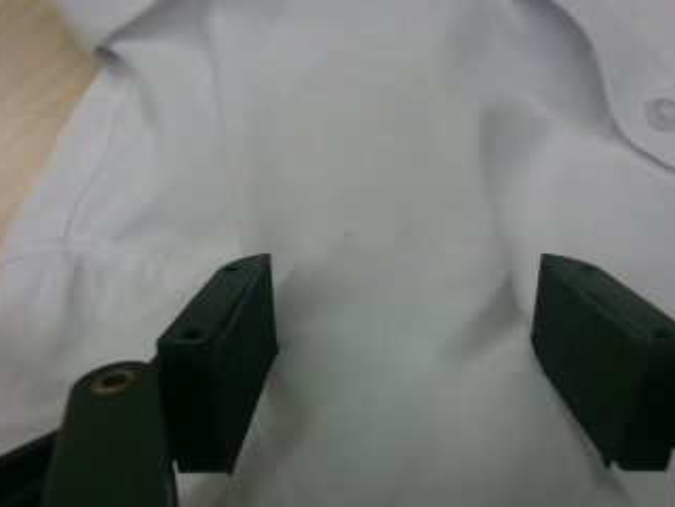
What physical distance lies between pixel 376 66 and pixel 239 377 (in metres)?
0.108

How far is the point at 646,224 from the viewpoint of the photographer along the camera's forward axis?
0.105 metres

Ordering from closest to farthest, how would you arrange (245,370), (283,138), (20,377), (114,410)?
1. (114,410)
2. (245,370)
3. (20,377)
4. (283,138)

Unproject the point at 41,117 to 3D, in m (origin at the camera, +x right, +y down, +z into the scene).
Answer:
(-0.104, -0.048, 0.168)

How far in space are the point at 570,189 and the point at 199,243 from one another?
0.100 meters

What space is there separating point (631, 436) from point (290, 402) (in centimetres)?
6.5

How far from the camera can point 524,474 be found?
3.42 inches

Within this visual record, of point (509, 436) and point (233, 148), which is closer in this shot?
point (509, 436)

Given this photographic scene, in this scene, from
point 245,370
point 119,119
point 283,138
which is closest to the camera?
point 245,370

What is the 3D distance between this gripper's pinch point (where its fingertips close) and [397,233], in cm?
1.3

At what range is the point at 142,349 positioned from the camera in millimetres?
114

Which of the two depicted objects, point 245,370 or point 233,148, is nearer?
point 245,370

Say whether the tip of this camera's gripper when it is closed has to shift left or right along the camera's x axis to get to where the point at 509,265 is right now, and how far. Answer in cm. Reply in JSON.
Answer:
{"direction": "right", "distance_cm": 2.4}

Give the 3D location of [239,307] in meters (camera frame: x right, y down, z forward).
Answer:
(-0.017, 0.009, 0.081)

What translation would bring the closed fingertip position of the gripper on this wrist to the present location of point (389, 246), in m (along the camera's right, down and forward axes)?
(-0.004, -0.010, 0.002)

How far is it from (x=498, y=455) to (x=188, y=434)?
0.193 ft

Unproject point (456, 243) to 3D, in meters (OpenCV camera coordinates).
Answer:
(0.029, -0.002, 0.111)

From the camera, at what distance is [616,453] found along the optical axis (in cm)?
6.9

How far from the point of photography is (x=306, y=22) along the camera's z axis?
0.163 m

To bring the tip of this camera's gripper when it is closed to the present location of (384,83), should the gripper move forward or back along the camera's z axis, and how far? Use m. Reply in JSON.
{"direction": "forward", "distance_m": 0.029}

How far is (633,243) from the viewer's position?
0.104 m

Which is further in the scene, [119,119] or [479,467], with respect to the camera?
[119,119]

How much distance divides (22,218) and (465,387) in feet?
0.445

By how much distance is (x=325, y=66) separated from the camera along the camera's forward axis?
149mm

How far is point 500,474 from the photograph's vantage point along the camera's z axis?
0.287ft

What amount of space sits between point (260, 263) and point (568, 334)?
0.062 meters

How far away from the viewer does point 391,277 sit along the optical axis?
0.111 metres
